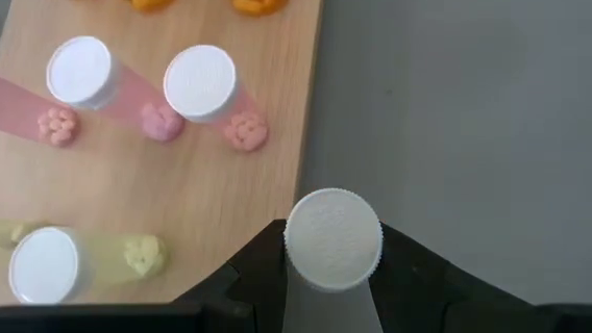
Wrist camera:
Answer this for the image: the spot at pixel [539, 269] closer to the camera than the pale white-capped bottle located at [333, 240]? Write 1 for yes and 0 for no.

0

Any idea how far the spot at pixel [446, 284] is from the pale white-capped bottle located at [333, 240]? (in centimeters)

About 3.3 cm

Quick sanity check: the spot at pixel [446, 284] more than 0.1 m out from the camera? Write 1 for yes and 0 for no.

0

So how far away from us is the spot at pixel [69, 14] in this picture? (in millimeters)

About 210 mm

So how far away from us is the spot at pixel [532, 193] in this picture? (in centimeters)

About 18.7 cm

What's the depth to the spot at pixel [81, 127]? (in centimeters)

About 19.0 cm

